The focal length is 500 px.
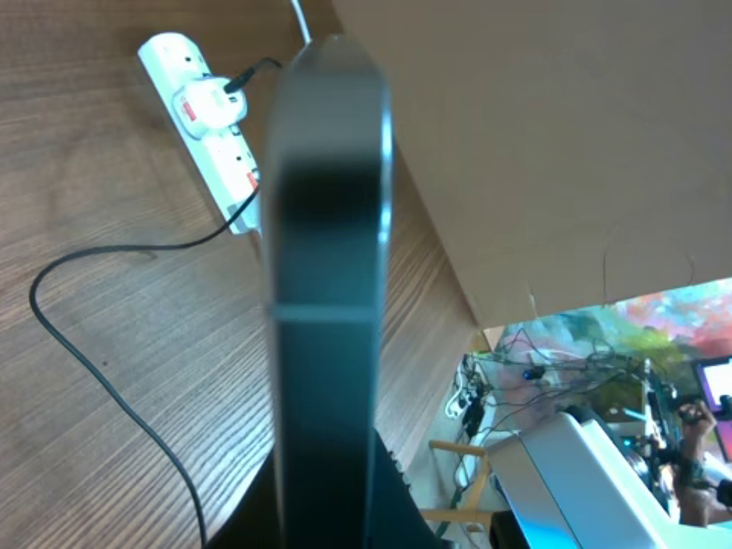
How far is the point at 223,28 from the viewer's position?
56.3 cm

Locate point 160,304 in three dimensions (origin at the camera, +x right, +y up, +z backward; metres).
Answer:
(-0.179, -0.026, -0.419)

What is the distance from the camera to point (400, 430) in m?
0.66

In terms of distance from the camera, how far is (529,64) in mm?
695

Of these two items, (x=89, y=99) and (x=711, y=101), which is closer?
(x=89, y=99)

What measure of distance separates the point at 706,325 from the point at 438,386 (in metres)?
1.71

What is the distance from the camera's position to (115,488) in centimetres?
35.3

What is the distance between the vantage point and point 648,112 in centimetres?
66.3

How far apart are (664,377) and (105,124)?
227.2cm

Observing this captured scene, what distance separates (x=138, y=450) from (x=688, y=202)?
72.7cm

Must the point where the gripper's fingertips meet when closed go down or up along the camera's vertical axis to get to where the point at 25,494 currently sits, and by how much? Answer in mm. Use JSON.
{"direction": "down", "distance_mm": 111}

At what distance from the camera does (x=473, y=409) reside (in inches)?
95.25

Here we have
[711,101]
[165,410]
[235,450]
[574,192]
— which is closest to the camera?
[165,410]

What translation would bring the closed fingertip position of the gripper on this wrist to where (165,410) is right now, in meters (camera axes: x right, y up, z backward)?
(-0.160, -0.080, -0.305)

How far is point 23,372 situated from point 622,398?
2.32 m

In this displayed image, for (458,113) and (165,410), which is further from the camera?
(458,113)

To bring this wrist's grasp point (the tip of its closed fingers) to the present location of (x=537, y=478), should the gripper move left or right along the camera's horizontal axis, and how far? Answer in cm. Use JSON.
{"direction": "right", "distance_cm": 4.7}

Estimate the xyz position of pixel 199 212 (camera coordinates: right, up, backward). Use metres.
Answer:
(-0.164, 0.061, -0.475)

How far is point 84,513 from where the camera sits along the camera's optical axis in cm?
33.4

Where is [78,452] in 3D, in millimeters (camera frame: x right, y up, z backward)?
(-207, -128, -340)

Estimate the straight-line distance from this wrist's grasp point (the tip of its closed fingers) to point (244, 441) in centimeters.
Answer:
39.6

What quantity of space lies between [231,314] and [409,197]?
43.1 cm

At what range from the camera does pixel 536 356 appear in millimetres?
2380

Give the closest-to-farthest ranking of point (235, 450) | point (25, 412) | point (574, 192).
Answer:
1. point (25, 412)
2. point (235, 450)
3. point (574, 192)

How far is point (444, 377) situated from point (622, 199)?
364 millimetres

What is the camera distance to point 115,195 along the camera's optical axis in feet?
1.34

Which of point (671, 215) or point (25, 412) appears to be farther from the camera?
point (671, 215)
